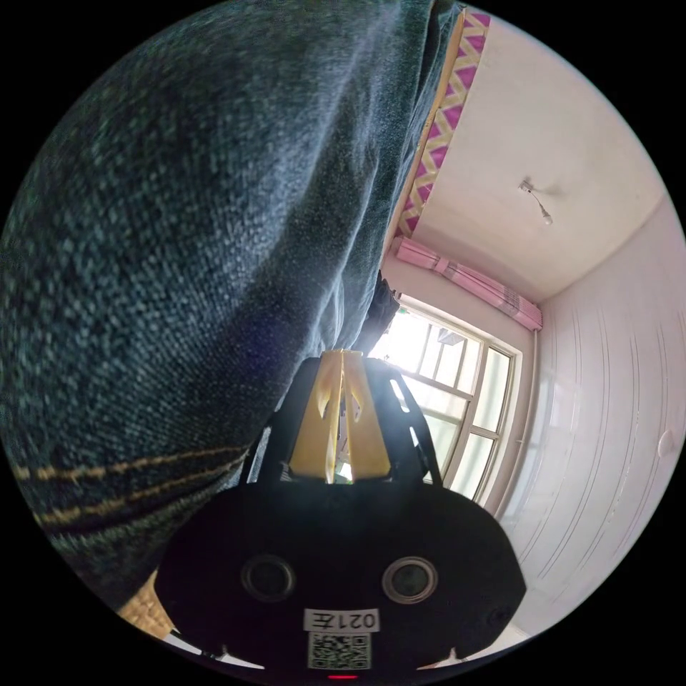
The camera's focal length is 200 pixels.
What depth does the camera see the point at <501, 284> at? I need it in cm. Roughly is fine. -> Maybe 233 cm.
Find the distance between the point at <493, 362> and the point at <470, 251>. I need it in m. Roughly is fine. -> Looks like 1.51 m.
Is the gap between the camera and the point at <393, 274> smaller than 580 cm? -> Yes
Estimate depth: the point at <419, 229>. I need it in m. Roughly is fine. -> Estimated at 2.23 m.
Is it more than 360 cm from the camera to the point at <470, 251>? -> No
